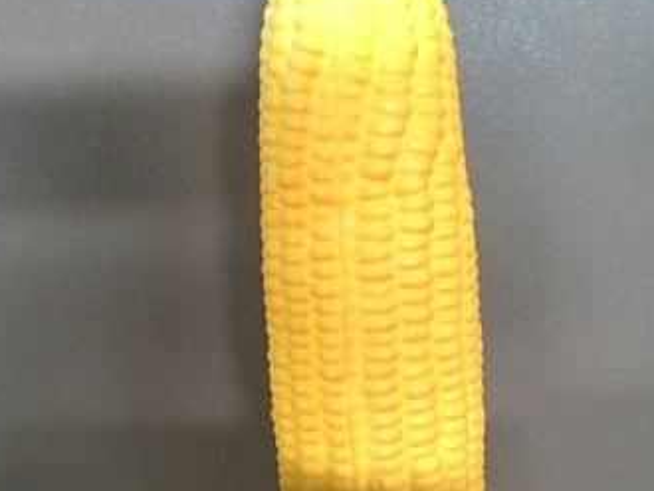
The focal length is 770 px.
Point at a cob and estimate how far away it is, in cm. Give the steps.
Position in the image: (367, 236)
Edges: (264, 276), (476, 262)
Size in pixels = sqrt((476 - 264)^2 + (276 - 262)^2) = 212 px
Physical size ≈ 4.6 cm
Distance from the camera = focal length * physical size / size in pixels = 770 * 4.6 / 212 = 16.7 cm
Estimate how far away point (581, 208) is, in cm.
19.4
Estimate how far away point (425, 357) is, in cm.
16.4
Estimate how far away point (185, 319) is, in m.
0.21
